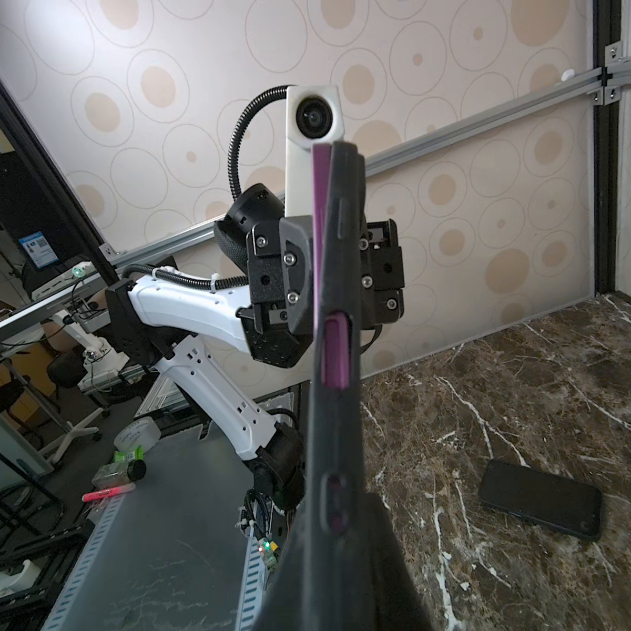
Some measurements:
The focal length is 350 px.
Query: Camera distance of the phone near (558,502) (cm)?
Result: about 47.5 centimetres
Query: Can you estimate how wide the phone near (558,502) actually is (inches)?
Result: about 2.8 inches
